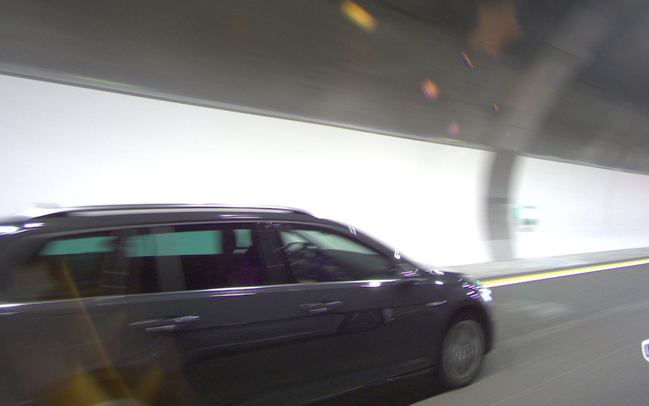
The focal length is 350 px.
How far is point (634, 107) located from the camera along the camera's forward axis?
38.4ft

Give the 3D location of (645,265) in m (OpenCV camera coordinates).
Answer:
(9.06, 1.69, 9.70)

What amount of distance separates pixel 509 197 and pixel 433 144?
12.5 feet

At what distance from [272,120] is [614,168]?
14.2m

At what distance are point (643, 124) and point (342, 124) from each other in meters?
12.6

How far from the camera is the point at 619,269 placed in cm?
883

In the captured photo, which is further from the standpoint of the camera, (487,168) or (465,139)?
(487,168)

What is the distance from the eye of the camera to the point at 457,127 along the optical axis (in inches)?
348

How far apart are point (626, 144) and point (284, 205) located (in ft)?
45.6

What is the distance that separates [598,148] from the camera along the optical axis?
12.3 metres

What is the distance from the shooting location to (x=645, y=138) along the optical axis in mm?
13361

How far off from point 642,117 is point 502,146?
22.4ft

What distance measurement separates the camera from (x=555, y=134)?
10761 millimetres

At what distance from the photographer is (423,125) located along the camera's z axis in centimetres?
827

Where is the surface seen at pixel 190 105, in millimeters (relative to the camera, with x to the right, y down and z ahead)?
(-2195, -1531, 5725)

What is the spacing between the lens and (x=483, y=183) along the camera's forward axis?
9.89m

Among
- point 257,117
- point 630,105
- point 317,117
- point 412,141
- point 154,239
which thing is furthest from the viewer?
point 630,105

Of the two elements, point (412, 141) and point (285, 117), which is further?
point (412, 141)

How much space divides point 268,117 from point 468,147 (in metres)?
5.60

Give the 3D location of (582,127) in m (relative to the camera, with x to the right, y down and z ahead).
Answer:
(8.40, -2.33, 11.25)

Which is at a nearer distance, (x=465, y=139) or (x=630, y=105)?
(x=465, y=139)

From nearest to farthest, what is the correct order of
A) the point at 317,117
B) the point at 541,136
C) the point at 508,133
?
the point at 317,117 < the point at 508,133 < the point at 541,136

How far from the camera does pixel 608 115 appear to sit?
37.6 ft
